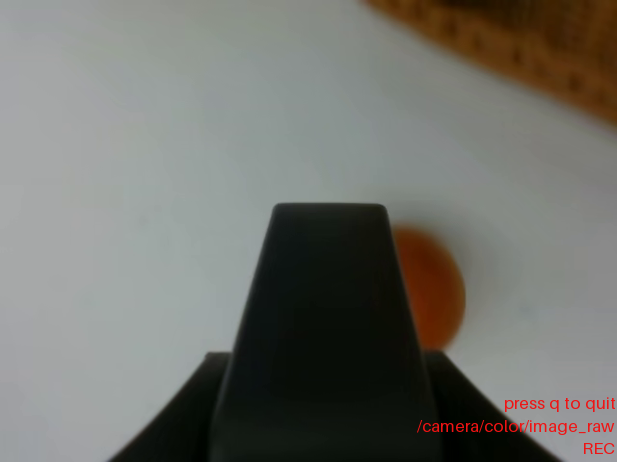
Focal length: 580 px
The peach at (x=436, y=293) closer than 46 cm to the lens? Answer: yes
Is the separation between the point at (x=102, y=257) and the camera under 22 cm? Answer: no
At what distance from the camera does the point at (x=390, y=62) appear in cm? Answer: 31.6 cm
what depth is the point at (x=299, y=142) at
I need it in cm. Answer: 32.5 cm
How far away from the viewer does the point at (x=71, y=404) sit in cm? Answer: 34.7 cm
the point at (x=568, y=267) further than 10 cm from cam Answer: yes
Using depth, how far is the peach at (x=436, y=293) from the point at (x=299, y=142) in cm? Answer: 11.3 cm
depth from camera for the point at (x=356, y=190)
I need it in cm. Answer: 32.5 cm
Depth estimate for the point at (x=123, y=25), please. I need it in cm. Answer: 32.4 cm
